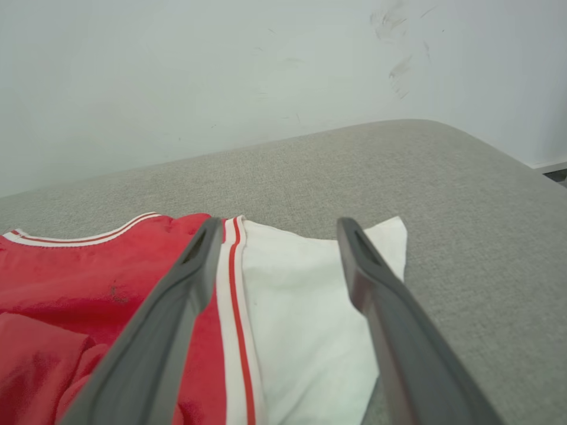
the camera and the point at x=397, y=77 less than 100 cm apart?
yes
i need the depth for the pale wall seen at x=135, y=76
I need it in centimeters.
47.2
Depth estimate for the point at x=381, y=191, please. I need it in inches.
10.5
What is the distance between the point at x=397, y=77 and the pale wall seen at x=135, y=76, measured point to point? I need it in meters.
0.481
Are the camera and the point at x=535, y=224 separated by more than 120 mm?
yes
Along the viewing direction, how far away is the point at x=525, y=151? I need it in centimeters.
73.4
